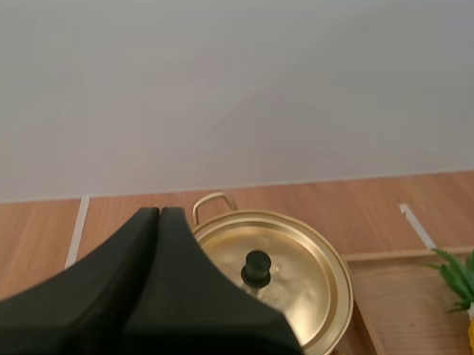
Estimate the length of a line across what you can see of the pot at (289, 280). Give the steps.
Actual span ≈ 15.7 cm
Edges: (230, 212), (346, 328)
Span in pixels = √((346 − 230)² + (328 − 212)²) = 164 px
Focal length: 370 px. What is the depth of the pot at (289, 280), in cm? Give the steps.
Depth = focal length × actual span / span in pixels = 370 × 15.7 / 164 = 35.4 cm
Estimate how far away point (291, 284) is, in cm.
33.9
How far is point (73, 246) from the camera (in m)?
0.474
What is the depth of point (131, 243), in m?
0.091
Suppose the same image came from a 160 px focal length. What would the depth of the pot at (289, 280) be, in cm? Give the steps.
Depth = focal length × actual span / span in pixels = 160 × 15.7 / 164 = 15.3 cm
